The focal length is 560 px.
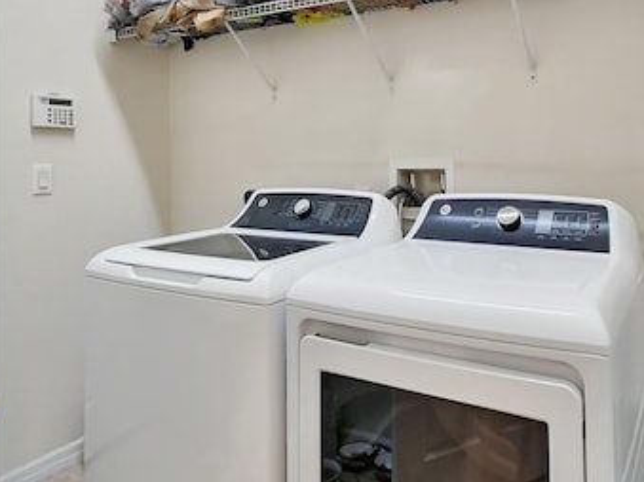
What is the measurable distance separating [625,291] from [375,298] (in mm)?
524

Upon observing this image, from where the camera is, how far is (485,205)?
161cm

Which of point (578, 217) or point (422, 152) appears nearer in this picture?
point (578, 217)

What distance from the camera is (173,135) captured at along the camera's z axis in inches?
116

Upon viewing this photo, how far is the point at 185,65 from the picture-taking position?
284 cm

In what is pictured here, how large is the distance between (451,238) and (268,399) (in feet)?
2.30

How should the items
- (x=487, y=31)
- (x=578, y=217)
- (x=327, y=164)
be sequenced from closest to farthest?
(x=578, y=217), (x=487, y=31), (x=327, y=164)

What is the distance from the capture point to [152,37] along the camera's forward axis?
243cm

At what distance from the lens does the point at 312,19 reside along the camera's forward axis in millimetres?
2165

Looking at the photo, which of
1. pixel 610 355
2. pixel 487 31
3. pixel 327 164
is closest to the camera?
pixel 610 355

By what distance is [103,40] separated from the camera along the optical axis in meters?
2.59

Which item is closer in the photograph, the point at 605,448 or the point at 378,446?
the point at 605,448

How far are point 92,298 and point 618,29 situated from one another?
1.76 meters

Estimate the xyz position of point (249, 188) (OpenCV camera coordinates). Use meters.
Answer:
(-0.32, -0.25, 2.65)

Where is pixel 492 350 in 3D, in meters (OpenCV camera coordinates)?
(0.30, 0.19, 0.96)

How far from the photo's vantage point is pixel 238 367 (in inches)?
51.0

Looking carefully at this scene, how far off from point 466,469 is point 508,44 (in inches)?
55.6

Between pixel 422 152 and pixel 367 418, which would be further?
pixel 422 152

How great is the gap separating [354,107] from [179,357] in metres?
1.28

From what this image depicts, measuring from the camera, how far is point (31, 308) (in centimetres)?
245

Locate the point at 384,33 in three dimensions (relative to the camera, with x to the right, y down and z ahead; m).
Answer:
(0.25, -0.83, 2.13)

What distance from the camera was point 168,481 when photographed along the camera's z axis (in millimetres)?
1466

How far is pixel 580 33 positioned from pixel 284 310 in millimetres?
1319
